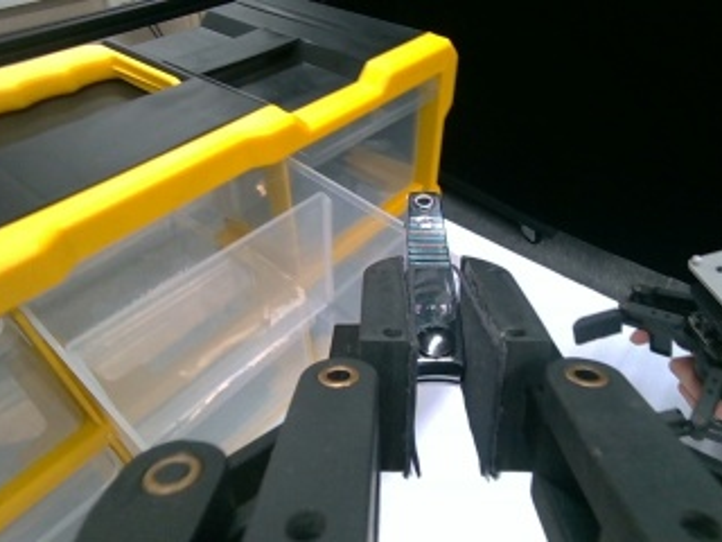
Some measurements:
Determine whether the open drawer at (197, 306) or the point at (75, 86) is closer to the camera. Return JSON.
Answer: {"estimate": "open drawer at (197, 306)"}
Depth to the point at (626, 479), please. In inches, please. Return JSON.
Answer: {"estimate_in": 2.0}
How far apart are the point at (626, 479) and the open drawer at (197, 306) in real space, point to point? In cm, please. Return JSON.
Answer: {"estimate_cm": 16.9}
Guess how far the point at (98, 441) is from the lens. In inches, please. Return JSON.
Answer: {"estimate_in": 8.5}
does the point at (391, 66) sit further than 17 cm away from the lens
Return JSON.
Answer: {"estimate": true}
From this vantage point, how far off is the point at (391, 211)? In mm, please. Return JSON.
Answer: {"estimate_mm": 332}
